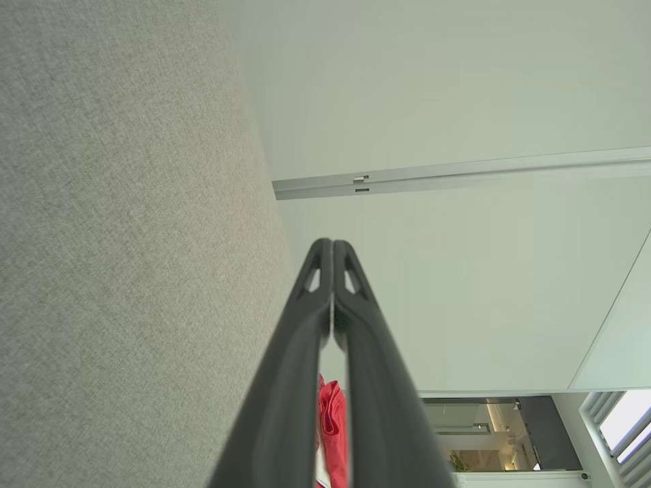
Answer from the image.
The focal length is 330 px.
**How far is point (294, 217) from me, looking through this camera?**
About 861 millimeters from the camera.

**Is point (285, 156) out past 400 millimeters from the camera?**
Yes.

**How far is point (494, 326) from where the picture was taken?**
It's about 1018 millimeters away.

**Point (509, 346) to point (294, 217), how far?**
Roughly 792 millimeters in a straight line.

